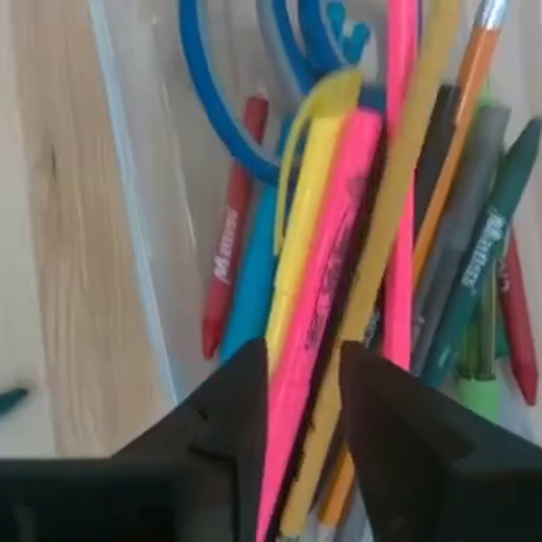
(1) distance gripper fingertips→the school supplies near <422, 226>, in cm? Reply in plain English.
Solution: Straight-line range from the fingertips to the school supplies near <422, 226>: 5.4 centimeters.
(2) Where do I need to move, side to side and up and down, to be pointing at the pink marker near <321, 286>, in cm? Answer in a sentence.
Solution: The sideways and vertical offset from the gripper's axis to the pink marker near <321, 286> is 0.6 centimeters to the right and 0.6 centimeters up.
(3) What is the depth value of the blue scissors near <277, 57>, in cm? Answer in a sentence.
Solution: From where the picture was taken, the blue scissors near <277, 57> are about 14.7 centimeters away.
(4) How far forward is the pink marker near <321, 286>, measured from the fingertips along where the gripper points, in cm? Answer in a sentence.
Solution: The gripper's remaining advance to be level with the pink marker near <321, 286> is 2.8 centimeters.
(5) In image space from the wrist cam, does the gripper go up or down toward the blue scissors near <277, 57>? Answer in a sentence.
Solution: To aim directly at the blue scissors near <277, 57>, the end effector must shift, in its own camera frame, up.
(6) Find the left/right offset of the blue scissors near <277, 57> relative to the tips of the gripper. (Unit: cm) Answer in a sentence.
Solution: Compared with the fingertips, the blue scissors near <277, 57> sit off to the side by 0.5 centimeters to the left.
